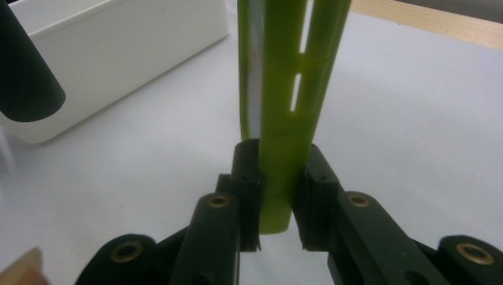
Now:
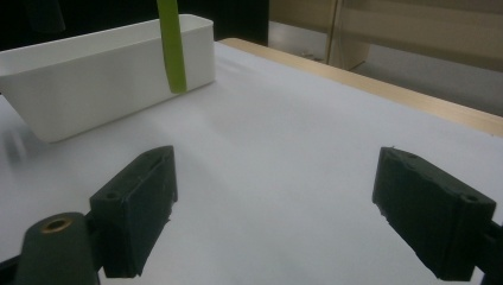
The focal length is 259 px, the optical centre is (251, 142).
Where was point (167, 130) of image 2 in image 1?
[179, 113]
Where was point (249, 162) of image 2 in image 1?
hidden
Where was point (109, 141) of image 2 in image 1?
[109, 136]
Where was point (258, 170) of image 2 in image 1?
hidden
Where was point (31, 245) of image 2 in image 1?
on the gripper
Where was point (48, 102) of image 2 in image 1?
hidden
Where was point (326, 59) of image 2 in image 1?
out of view
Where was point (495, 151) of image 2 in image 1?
out of view
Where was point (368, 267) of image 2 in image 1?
out of view
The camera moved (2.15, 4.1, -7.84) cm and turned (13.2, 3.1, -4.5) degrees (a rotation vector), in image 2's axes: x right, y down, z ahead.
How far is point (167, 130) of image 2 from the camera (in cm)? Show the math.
In image 1: (179, 113)
Lens distortion: small
With the camera's turn undone = (179, 113) rotated by (-13.2, -3.1, 4.5) degrees = (164, 167)
Shift in y = 167 - 130 = 37 px
Pixels from centre = 167 - 142 = 25 px
Depth = (focal length × move down - pixels from centre × move ahead) / shift = (259 × 4.1 - 25 × (-7.84)) / 37 = (1061.9 - (-196)) / 37 = 1257.9 / 37 = 34.0 cm
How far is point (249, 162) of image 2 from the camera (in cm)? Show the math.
In image 1: hidden, so can't triangulate
Estimated depth ≈ 28.7 cm
